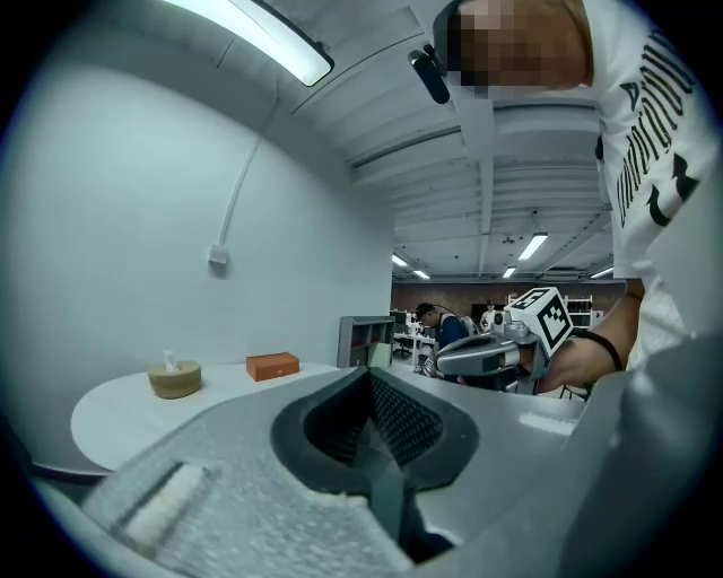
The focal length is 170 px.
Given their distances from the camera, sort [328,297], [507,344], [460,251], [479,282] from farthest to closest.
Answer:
[479,282]
[460,251]
[328,297]
[507,344]

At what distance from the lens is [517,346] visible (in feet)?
0.53

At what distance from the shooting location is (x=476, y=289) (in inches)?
178.60

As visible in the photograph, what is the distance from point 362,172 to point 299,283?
4.345ft

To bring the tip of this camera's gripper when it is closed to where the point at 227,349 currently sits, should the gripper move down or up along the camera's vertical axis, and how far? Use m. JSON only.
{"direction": "down", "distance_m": 0.297}

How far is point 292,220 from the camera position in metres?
1.09

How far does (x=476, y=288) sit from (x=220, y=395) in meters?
5.64

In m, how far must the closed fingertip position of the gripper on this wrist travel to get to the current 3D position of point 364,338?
1.66

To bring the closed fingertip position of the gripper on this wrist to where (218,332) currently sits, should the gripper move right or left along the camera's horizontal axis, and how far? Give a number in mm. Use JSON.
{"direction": "left", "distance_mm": 770}

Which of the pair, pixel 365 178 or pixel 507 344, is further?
pixel 365 178

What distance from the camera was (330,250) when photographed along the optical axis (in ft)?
4.61

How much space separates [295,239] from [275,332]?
0.64 meters

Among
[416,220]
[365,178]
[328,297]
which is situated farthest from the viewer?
[416,220]

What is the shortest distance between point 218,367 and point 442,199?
275.1 cm

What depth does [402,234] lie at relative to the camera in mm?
3291

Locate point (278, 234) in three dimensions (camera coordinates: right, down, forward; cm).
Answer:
(-54.9, -33.2, 101.5)

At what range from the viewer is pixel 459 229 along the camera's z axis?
2.74 meters

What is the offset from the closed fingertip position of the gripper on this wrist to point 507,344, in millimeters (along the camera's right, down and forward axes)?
(172, 21, 60)

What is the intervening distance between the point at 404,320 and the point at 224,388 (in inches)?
159.38

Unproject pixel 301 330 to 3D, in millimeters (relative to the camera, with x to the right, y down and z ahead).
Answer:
(-449, 324, 1169)

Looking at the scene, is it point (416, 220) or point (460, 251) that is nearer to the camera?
point (416, 220)

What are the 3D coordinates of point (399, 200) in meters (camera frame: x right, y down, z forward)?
(0.499, -1.185, 2.207)

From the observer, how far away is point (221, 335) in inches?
29.04

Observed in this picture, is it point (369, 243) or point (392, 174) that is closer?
point (392, 174)

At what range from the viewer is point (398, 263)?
12.579 feet

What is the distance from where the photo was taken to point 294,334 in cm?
112.1

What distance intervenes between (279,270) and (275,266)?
0.127 ft
